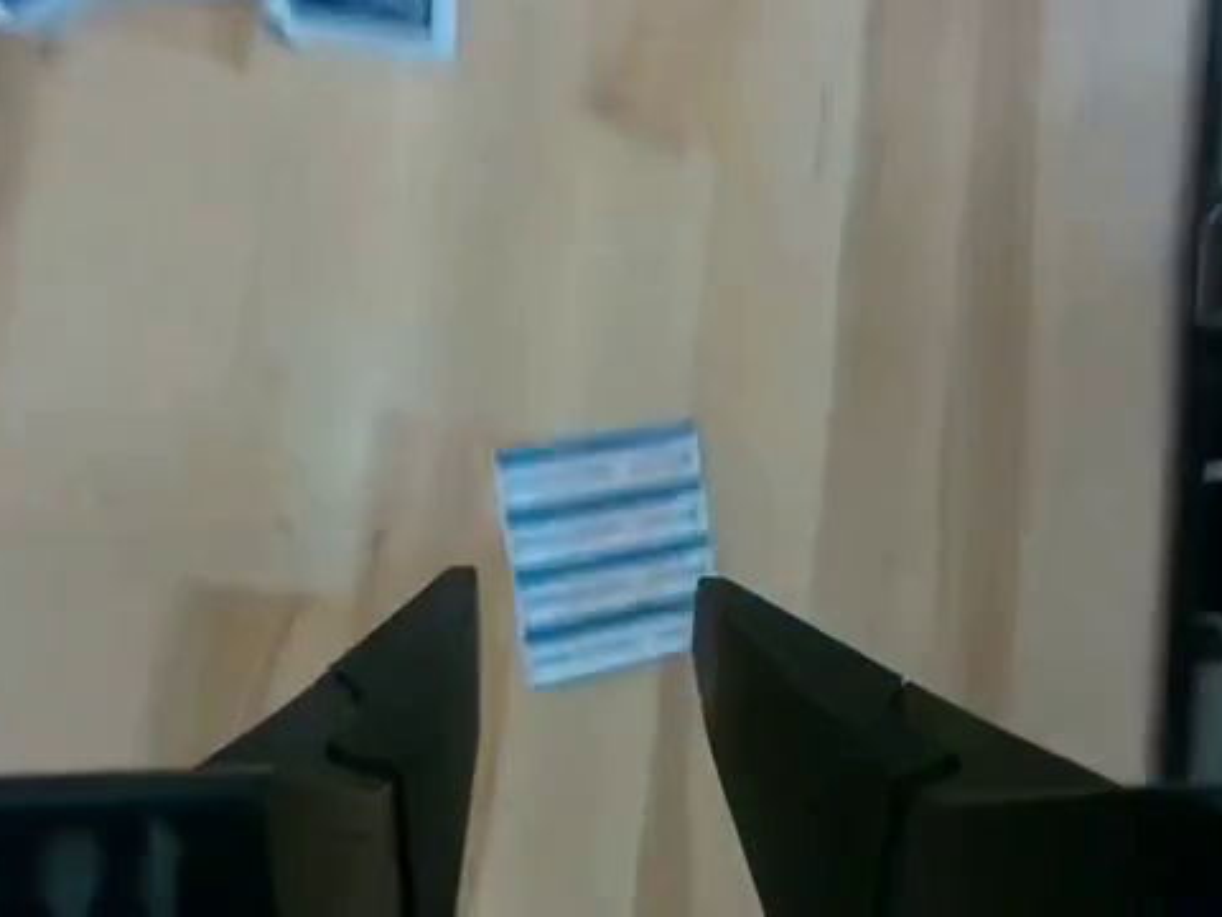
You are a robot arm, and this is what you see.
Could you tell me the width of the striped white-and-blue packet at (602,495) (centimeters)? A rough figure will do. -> approximately 6 cm
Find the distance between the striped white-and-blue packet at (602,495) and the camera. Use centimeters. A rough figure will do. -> approximately 23 cm
